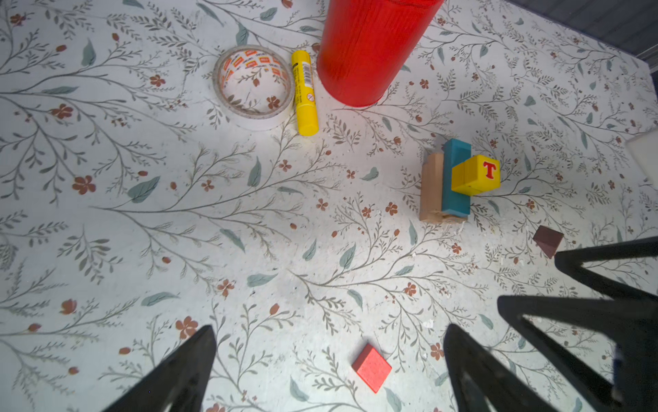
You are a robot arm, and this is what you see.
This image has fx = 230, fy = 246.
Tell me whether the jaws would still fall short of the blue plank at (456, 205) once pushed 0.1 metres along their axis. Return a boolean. True
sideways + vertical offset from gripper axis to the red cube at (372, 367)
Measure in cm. To center the red cube at (372, 367) on the tool axis, the gripper moves 4.7 centimetres right and 16.4 centimetres down.
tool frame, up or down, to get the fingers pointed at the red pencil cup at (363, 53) You'd move up.
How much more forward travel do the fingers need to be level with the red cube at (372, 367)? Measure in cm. About 8.5 centimetres.
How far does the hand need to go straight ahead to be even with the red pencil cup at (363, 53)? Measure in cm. Around 22.4 centimetres to go.
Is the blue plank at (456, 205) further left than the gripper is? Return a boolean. False
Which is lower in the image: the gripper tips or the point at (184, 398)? The point at (184, 398) is lower in the image.
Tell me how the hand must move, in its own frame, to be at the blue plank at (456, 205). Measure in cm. It's 15.5 centimetres right, 3.6 centimetres down and 18.4 centimetres forward.
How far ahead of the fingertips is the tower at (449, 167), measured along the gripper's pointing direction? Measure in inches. The tower at (449, 167): 8.5 inches.
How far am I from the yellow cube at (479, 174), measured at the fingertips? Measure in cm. Distance is 23.3 centimetres.
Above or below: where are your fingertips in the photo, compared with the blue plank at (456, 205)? The fingertips appear below the blue plank at (456, 205) in the photo.
